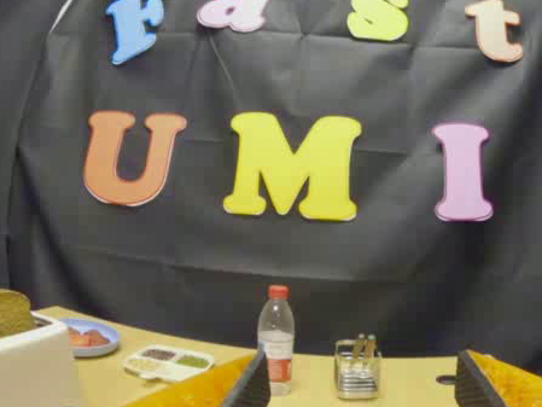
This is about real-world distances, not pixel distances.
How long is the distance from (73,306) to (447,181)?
119.5 cm

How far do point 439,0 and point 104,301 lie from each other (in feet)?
4.997

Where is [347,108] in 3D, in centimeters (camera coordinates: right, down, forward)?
(20.6, -30.8, 105.1)

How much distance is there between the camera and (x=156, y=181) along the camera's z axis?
1.095 meters

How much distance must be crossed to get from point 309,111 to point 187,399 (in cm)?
102.6

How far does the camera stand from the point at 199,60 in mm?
1125

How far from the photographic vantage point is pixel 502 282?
0.909 metres

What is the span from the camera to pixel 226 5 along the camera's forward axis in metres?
1.129

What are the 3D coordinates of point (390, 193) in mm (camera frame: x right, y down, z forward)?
(318, -29, 1006)

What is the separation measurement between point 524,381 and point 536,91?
118.2 cm

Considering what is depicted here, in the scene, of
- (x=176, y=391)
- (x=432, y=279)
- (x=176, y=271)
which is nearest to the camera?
(x=176, y=391)

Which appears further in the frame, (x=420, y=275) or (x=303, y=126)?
(x=303, y=126)

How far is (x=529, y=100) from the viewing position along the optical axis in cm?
92.6

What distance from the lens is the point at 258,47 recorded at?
1100 millimetres

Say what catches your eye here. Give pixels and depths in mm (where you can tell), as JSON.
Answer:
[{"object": "white toaster", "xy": [1, 374]}, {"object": "red cap", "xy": [279, 292], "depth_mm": 644}, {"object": "brown bread slice", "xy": [5, 312]}, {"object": "small wire holder", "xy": [356, 368]}, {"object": "blue plate", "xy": [92, 335], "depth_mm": 772}]

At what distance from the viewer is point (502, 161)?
93.6 cm

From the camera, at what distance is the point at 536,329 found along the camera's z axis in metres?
0.850

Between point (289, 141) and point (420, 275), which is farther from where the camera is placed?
point (289, 141)
